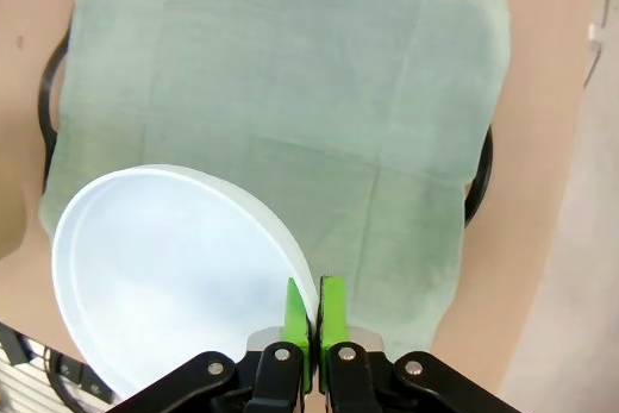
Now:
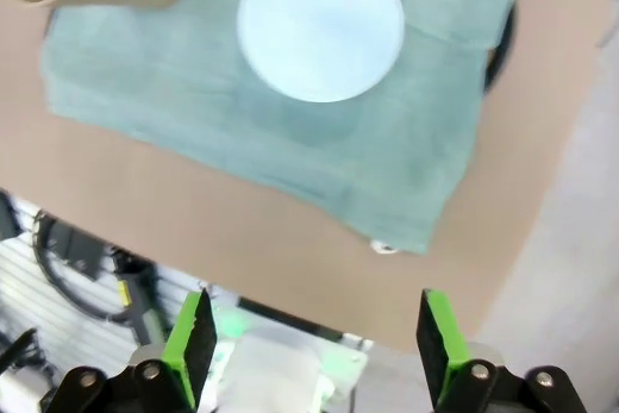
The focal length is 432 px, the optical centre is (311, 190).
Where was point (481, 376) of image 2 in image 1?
on the gripper
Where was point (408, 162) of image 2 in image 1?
[401, 296]
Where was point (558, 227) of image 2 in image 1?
[555, 282]
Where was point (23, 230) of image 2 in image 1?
[33, 355]
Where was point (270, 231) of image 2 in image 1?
hidden
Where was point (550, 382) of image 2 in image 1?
on the gripper
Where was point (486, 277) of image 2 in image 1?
[485, 380]
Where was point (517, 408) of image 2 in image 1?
on the gripper
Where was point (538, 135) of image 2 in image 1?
[521, 247]
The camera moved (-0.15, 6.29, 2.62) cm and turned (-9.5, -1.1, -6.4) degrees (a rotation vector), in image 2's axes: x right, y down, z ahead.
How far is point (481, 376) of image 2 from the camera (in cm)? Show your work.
Same point in image 1: it moves with the camera, so can't triangulate
Estimated depth ≈ 9.4 cm
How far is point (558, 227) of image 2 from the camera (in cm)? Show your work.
Same point in image 1: (555, 282)
Lens distortion: too large to triangulate
Estimated depth ≈ 125.1 cm
